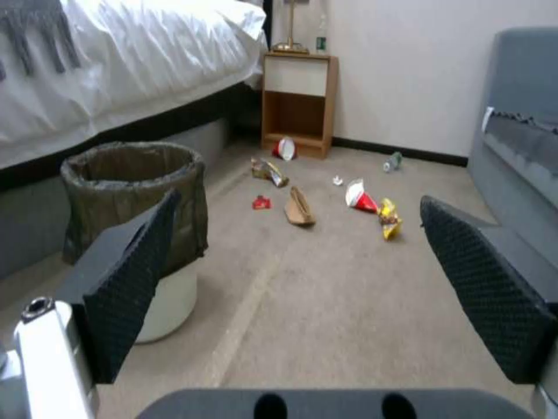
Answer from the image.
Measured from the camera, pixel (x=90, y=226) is 46 centimeters away.
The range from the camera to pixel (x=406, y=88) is 163 centimeters.
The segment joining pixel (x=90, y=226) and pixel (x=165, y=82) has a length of 58 centimeters.
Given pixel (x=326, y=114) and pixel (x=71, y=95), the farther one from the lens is pixel (x=326, y=114).
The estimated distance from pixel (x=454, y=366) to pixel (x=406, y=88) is 137 centimeters.
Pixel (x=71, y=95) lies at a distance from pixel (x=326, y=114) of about 121 centimeters.
